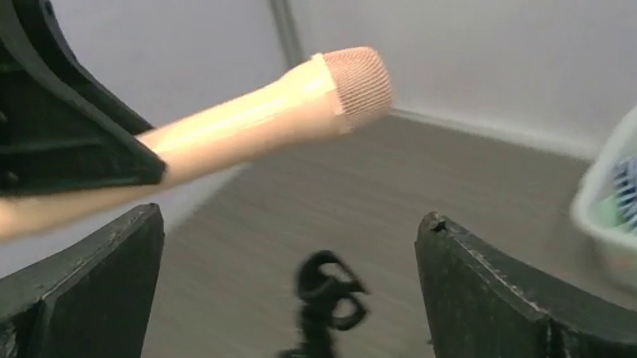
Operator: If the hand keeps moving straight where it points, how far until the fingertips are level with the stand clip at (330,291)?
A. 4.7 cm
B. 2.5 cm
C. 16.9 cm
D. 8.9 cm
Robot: D
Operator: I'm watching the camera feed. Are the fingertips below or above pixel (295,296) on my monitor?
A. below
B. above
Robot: B
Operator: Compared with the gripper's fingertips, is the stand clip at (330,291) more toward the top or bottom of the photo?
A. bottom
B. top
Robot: A
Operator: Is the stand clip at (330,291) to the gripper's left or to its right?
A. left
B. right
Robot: B
